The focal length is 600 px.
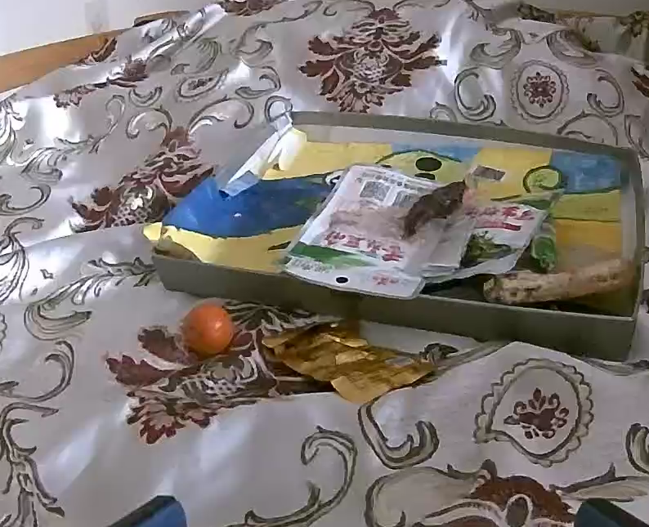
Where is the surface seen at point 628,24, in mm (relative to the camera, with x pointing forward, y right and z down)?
(838, 472, -404)

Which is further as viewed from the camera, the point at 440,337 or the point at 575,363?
the point at 440,337

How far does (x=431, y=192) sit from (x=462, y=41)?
0.304 metres

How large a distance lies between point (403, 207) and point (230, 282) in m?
0.138

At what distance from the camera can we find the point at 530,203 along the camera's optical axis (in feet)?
1.444

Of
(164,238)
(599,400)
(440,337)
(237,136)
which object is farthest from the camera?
(237,136)

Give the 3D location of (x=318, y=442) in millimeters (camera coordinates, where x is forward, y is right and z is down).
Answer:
(283, -4, 86)

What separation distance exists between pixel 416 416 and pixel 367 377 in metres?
0.042

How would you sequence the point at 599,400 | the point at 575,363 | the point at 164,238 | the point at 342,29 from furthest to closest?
the point at 342,29, the point at 164,238, the point at 575,363, the point at 599,400

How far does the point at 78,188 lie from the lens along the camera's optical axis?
61.5 centimetres

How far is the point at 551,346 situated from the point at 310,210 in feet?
0.837

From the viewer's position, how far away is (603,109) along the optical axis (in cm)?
57.1

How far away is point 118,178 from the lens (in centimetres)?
63.7

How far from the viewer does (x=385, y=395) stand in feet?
1.019

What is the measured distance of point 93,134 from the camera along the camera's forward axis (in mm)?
684

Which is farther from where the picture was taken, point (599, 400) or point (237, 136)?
point (237, 136)

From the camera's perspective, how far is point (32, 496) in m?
0.254

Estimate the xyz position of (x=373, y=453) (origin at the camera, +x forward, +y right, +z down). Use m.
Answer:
(0.274, 0.023, 0.089)

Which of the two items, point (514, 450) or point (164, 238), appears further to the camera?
point (164, 238)

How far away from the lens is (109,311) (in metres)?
0.432

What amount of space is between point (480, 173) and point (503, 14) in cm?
34.9

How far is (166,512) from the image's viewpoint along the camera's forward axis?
107 millimetres

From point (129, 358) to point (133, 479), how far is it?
4.92 inches
